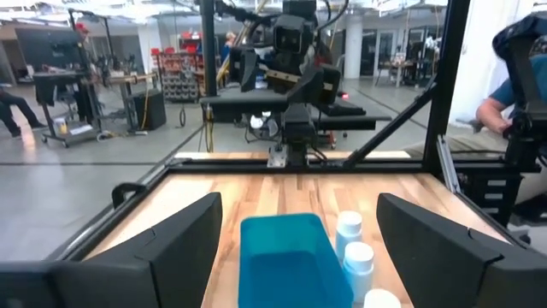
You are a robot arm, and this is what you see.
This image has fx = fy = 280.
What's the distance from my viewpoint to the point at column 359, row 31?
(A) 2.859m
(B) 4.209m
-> (B) 4.209m
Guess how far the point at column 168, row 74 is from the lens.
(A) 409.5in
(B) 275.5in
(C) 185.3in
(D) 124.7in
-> (C) 185.3in
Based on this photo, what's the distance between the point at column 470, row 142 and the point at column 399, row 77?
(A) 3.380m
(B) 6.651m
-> (A) 3.380m
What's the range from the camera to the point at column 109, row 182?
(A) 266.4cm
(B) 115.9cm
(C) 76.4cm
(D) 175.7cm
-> (A) 266.4cm
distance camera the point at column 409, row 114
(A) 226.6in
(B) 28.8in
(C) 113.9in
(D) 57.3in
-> (B) 28.8in
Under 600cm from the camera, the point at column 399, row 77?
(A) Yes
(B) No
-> (A) Yes
